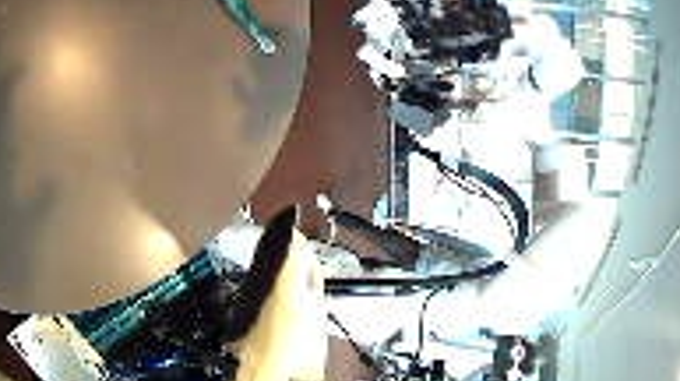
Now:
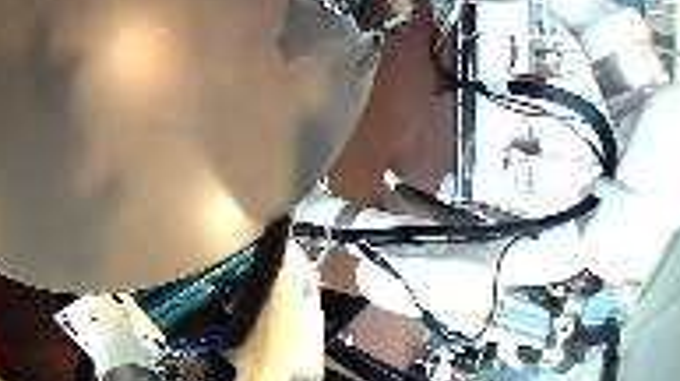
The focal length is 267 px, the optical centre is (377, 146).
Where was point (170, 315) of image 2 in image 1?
[106, 340]
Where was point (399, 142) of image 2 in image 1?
[332, 168]
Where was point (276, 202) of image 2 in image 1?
[202, 230]
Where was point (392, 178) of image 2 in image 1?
[326, 203]
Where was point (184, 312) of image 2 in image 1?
[119, 337]
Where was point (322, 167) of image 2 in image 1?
[244, 195]
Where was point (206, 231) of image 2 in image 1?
[137, 256]
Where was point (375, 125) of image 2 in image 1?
[307, 149]
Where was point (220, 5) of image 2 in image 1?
[150, 39]
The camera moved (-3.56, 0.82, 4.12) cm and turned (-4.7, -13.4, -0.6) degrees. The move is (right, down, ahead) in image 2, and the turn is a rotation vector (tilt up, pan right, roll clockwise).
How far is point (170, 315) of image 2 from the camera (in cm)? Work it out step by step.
Same point in image 1: (106, 340)
Lens distortion: too large to triangulate
Estimated depth ~ 32.7 cm
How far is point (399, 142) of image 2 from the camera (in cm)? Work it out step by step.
Same point in image 1: (332, 168)
Lens distortion: small
Without the rotation = (332, 168) rotated by (4.7, 13.4, 0.6) degrees = (395, 146)
Disparity in x = 395 - 399 = -4 px, too small to triangulate
Estimated depth ~ 225.6 cm
